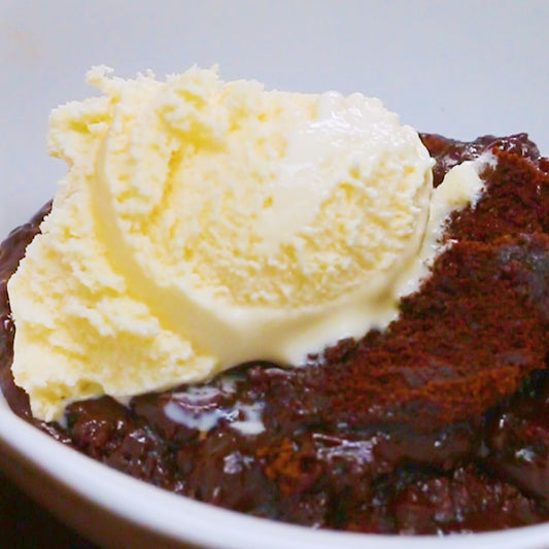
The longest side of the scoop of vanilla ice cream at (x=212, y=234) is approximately 68 mm.
